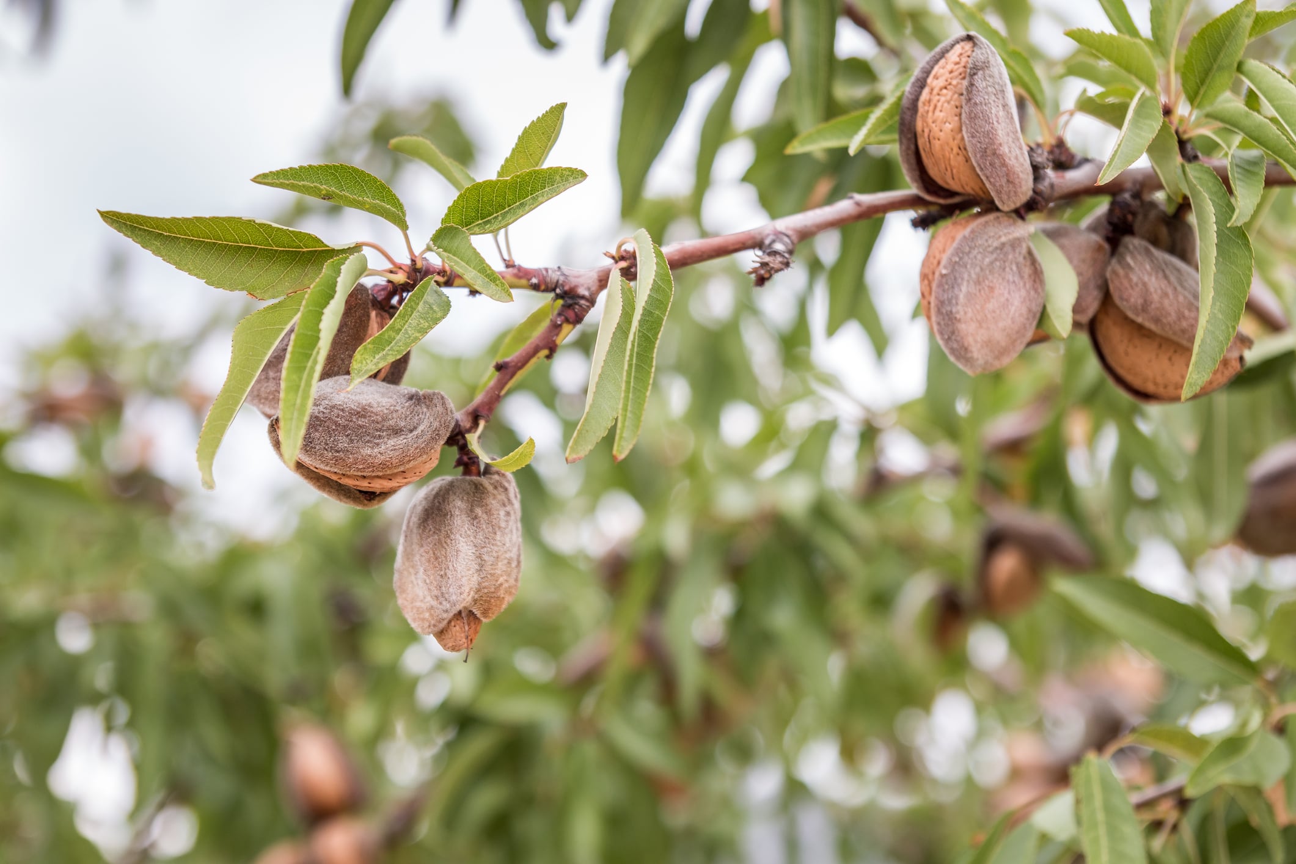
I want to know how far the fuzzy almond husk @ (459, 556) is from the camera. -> approx. 34.2 centimetres
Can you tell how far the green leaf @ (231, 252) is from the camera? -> approx. 34.1 centimetres
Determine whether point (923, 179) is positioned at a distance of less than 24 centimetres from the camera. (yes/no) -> no
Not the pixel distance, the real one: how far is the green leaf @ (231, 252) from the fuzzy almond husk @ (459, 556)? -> approx. 8.3 centimetres
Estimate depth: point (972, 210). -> approx. 38.6 centimetres
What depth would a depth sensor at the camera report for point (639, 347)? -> approx. 34.1 centimetres
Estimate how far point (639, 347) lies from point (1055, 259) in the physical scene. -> approx. 10.9 centimetres
